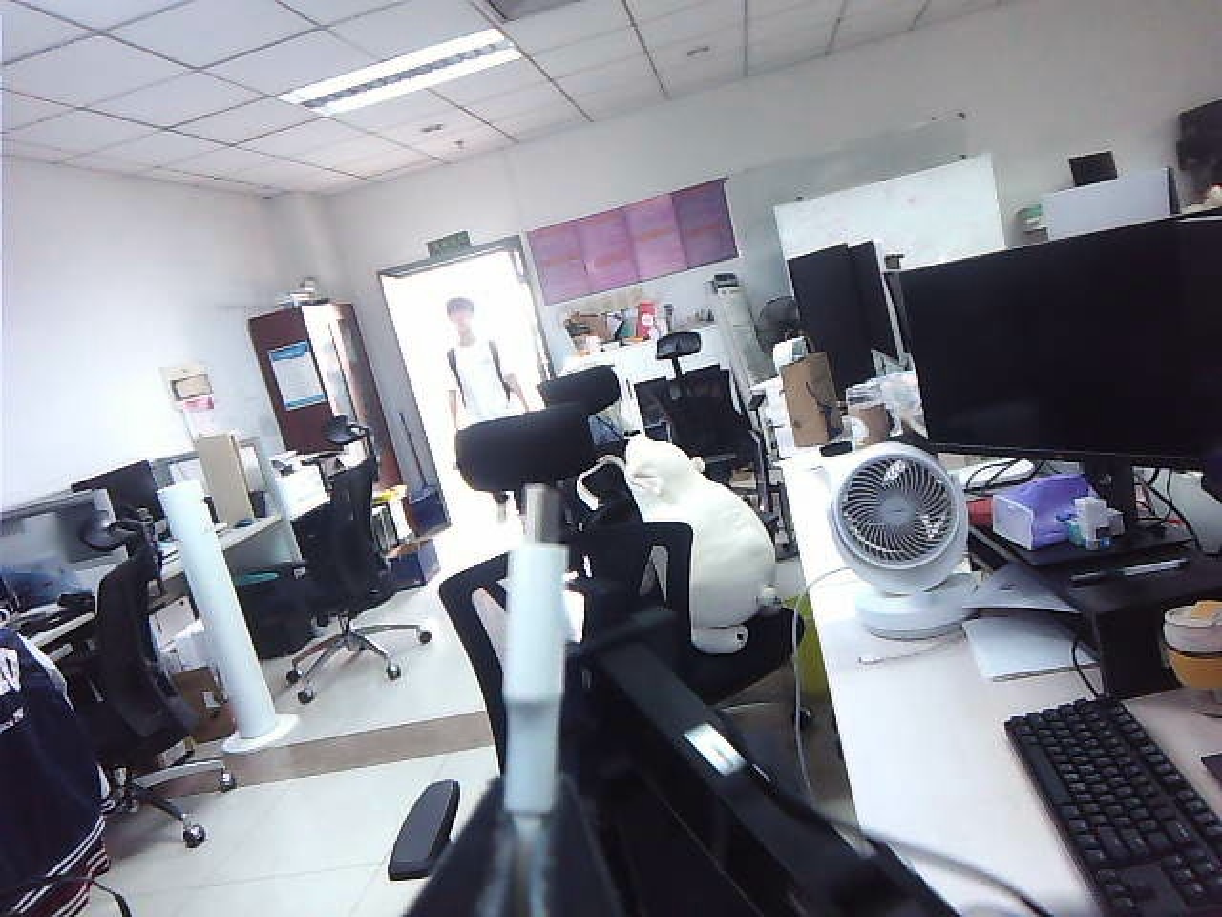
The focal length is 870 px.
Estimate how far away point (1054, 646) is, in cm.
128.7
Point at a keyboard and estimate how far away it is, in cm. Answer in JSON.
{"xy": [1138, 830], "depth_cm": 83.8}
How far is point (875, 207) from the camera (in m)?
6.402
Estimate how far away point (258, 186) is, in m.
6.185
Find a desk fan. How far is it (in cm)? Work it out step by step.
Location: (898, 507)
Edges: (892, 443), (908, 637)
Size in the image = sqrt((908 - 892)^2 + (637 - 443)^2) = 195 px
True size: about 32.4 cm
Depth = focal length * true size / size in the image = 870 * 32.4 / 195 = 144.6 cm
